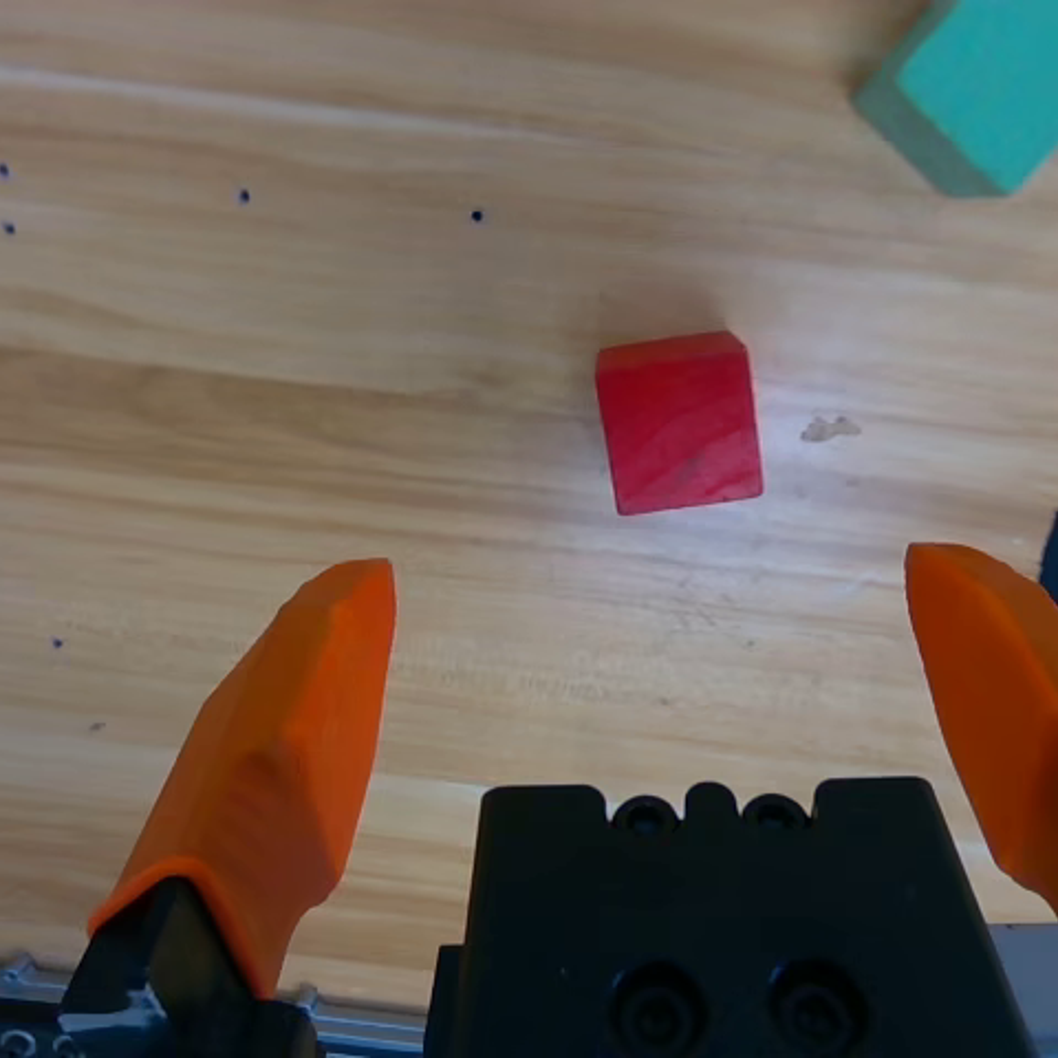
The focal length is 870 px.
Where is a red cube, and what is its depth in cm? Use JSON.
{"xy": [675, 395], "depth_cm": 22.3}
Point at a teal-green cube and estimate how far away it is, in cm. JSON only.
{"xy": [984, 89], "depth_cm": 19.6}
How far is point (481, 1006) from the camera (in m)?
0.06
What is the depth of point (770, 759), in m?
0.31
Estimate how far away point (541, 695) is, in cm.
30.1
